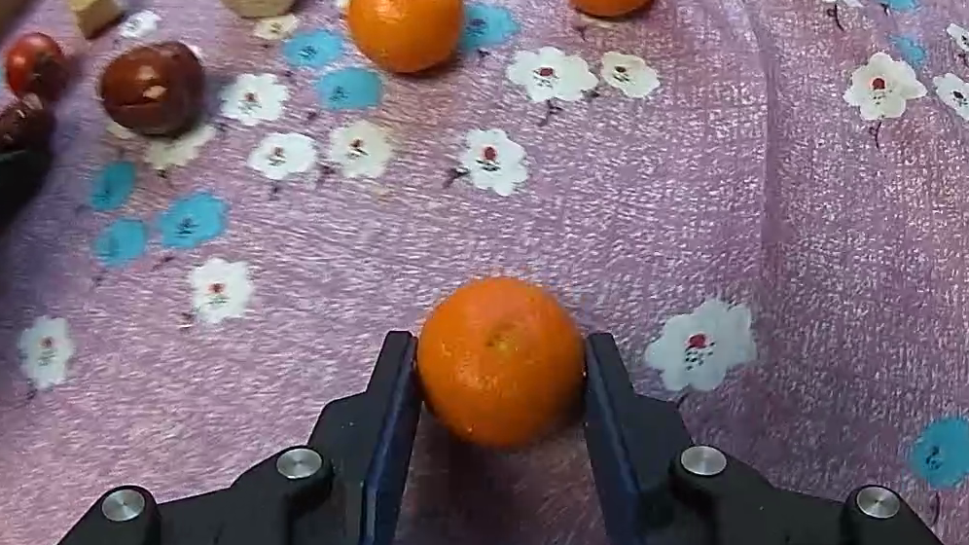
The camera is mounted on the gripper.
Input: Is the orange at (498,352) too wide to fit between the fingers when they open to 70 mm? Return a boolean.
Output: false
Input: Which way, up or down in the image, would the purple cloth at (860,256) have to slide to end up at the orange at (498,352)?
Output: down
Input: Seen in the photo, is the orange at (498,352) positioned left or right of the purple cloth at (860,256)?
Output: left
